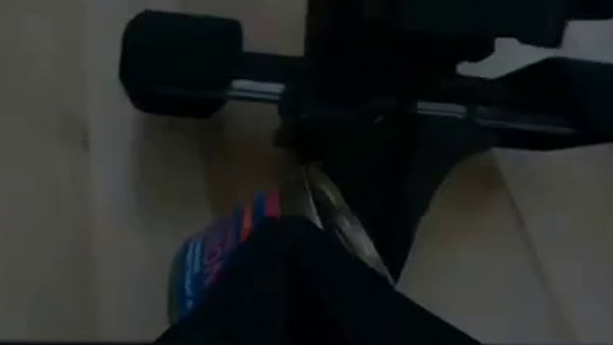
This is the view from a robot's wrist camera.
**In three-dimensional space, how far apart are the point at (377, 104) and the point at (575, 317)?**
around 12.6 centimetres

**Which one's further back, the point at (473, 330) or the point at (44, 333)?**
the point at (473, 330)

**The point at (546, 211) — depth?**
around 24.6 centimetres

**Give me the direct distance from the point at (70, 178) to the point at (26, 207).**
around 1.9 centimetres

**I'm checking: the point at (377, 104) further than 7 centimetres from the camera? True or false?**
true

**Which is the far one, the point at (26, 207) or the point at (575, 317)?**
the point at (575, 317)

